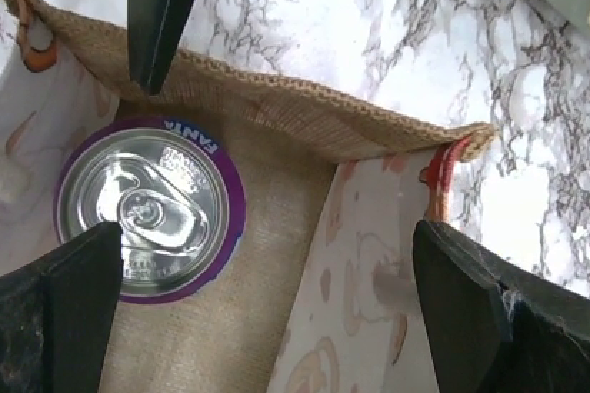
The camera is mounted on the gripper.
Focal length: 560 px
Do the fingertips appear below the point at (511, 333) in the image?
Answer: no
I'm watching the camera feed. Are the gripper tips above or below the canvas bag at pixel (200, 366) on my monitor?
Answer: above
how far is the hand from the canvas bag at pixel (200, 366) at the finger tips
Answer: 7 inches
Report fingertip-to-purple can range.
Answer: 2 inches
